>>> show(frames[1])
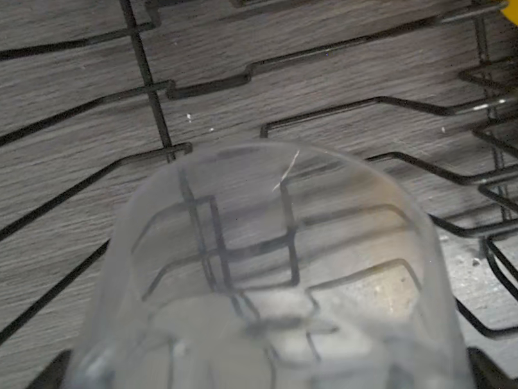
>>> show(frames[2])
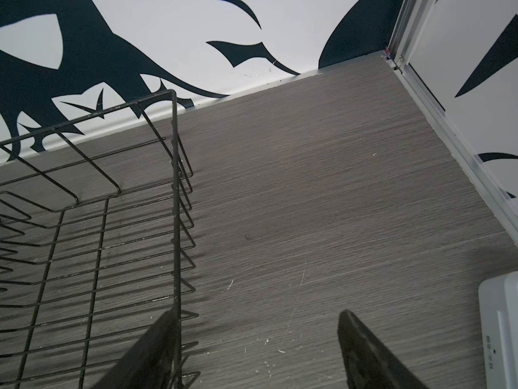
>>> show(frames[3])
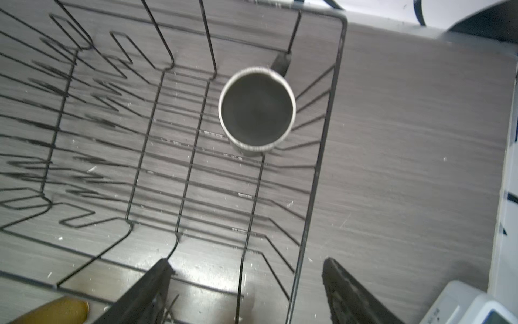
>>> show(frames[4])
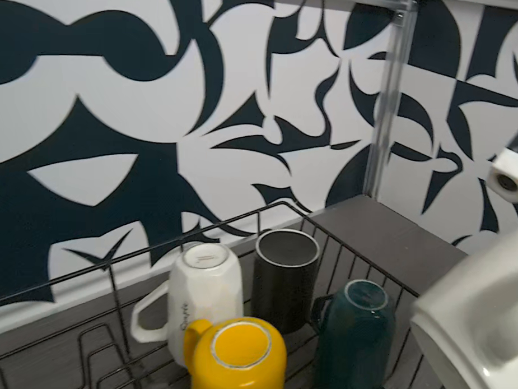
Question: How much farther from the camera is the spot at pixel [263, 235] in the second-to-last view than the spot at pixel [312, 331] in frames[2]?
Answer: 5.5 cm

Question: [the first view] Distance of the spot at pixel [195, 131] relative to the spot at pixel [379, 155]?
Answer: 9.2 cm

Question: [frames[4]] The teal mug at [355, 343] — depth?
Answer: 35.9 cm

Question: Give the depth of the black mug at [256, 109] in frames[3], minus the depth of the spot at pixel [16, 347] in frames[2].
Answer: -9.2 cm

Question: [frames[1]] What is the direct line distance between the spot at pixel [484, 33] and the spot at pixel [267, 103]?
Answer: 10.1 cm

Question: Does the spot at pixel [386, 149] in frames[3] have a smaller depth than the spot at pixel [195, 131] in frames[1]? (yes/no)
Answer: no

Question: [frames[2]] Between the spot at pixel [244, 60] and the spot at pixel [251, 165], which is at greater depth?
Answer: the spot at pixel [244, 60]

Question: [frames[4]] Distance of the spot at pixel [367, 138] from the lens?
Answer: 87.3 cm

